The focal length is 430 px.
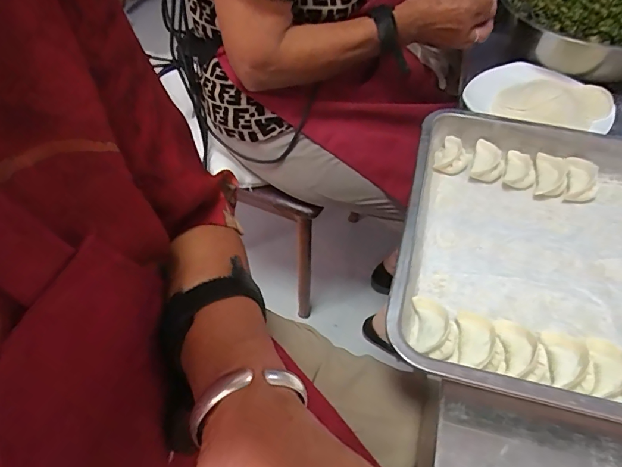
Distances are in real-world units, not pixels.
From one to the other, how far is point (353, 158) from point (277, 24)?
0.708 feet

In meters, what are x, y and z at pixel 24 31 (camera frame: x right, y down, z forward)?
(-0.105, -0.074, 0.158)

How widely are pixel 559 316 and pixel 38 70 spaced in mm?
441

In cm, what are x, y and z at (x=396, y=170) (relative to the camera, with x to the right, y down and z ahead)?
(13.2, -9.7, 66.4)

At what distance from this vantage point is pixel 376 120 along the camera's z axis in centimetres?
69.1

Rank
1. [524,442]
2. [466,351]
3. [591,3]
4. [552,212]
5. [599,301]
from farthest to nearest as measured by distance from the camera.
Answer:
[591,3] > [552,212] > [599,301] > [466,351] > [524,442]

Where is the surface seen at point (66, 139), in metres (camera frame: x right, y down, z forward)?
(-0.103, -0.040, 0.181)

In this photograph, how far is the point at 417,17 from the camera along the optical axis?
660 millimetres

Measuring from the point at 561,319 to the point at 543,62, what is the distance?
18.65 inches

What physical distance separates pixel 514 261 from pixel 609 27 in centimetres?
56.3

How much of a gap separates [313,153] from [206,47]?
0.821 ft

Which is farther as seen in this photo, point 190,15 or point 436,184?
point 190,15

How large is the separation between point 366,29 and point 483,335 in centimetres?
43.3

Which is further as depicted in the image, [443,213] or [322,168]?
[322,168]

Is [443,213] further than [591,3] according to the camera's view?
No

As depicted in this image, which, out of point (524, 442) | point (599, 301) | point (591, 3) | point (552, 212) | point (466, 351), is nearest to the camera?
point (524, 442)

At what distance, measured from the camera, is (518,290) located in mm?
421

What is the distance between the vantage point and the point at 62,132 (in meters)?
0.180

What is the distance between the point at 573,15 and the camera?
0.707m

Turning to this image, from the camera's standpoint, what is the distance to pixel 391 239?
1169 millimetres

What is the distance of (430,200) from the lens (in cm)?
48.4

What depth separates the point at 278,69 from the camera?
546 mm

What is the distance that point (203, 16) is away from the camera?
605 millimetres
